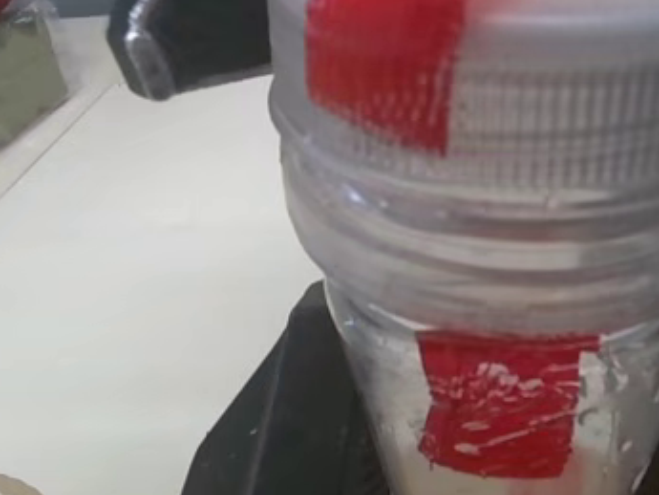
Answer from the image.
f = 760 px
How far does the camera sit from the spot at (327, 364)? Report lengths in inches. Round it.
3

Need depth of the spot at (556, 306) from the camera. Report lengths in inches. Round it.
2

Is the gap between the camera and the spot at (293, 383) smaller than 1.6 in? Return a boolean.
false

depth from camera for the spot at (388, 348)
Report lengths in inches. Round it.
2

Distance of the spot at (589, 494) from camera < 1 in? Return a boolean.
false

